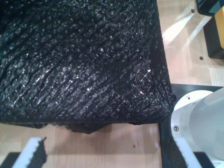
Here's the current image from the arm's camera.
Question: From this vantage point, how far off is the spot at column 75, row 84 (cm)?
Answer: Around 21.7 centimeters.

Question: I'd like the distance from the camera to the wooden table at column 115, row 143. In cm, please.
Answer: Depth: 30.5 centimeters.

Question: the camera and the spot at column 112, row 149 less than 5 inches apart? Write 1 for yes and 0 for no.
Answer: 0

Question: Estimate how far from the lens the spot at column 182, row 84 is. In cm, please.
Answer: Depth: 34.7 centimeters.

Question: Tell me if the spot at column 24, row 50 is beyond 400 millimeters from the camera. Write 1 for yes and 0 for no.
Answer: 0

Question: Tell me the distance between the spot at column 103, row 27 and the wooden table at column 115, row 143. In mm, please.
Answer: About 160 millimeters.

